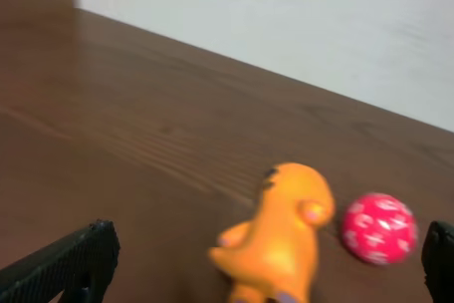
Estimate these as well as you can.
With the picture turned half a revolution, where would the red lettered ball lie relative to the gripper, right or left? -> left
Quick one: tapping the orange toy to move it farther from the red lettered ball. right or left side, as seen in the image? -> right
